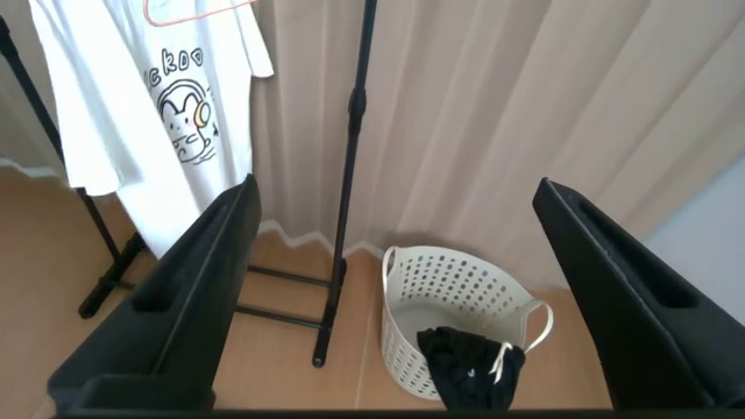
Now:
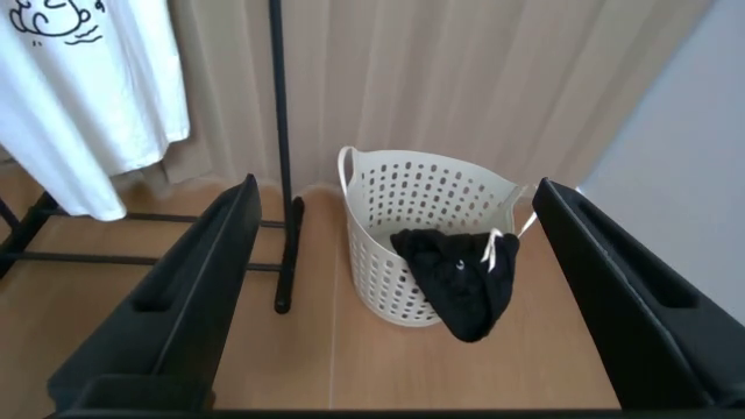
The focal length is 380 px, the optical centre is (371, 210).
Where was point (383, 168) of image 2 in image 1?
[420, 258]
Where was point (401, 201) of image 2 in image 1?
[431, 283]
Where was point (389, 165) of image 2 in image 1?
[425, 257]
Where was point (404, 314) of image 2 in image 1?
[420, 390]
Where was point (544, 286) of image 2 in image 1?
[549, 375]
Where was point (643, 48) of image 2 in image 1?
[668, 186]
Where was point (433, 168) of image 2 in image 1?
[463, 263]
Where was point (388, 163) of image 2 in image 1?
[424, 255]
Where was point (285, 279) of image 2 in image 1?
[324, 337]
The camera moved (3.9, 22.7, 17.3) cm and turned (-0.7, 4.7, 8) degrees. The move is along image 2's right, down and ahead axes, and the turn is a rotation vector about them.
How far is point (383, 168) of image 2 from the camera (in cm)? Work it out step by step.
In image 1: (420, 258)
Lens distortion: small
With the camera's turn undone = (420, 258) rotated by (0.7, -4.7, -8) degrees = (394, 248)
Parallax in y = 248 - 168 = 80 px
Pixels from centre = 248 - 210 = 38 px
Depth = (focal length × move down - pixels from centre × move ahead) / parallax = (380 × 22.7 - 38 × 17.3) / 80 = (8626 - 657.4) / 80 = 7968.6 / 80 = 99.6 cm
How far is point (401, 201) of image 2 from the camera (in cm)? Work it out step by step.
In image 1: (431, 283)
Lens distortion: small
With the camera's turn undone = (431, 283) rotated by (0.7, -4.7, -8) degrees = (408, 271)
Parallax in y = 271 - 201 = 70 px
Pixels from centre = 271 - 210 = 61 px
Depth = (focal length × move down - pixels from centre × move ahead) / parallax = (380 × 22.7 - 61 × 17.3) / 70 = (8626 - 1055.3) / 70 = 7570.7 / 70 = 108.2 cm
